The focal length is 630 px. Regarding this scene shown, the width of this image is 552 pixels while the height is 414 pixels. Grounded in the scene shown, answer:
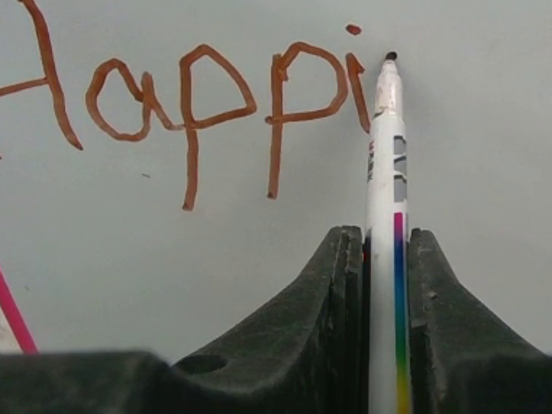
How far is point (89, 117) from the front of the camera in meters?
0.22

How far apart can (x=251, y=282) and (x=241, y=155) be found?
0.190 ft

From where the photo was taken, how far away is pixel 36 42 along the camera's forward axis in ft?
0.68

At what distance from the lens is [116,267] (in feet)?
0.84

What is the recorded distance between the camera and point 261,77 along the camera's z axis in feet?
0.67

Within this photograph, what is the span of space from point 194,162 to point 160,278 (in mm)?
56

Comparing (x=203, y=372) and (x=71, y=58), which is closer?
(x=203, y=372)

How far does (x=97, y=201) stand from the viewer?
0.785 feet

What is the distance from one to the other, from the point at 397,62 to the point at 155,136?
85mm

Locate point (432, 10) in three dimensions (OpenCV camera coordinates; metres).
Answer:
(0.047, -0.060, 0.185)

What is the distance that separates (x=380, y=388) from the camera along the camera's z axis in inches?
4.31

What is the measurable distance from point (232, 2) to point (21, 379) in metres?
0.17

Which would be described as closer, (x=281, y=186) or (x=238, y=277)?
(x=281, y=186)

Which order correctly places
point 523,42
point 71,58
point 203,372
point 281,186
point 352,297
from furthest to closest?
point 281,186 > point 71,58 > point 523,42 > point 352,297 > point 203,372

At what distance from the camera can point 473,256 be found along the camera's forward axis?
238 mm

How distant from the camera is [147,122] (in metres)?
0.22

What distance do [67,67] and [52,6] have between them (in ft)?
0.06

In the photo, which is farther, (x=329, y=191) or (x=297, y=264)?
(x=297, y=264)

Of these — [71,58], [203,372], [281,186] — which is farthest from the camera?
[281,186]

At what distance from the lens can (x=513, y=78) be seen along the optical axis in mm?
194

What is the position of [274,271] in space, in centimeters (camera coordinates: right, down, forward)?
(0.1, 2.5, 25.1)

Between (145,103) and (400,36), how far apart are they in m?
0.09

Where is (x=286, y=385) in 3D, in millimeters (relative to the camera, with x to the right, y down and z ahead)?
(1, 18, 64)
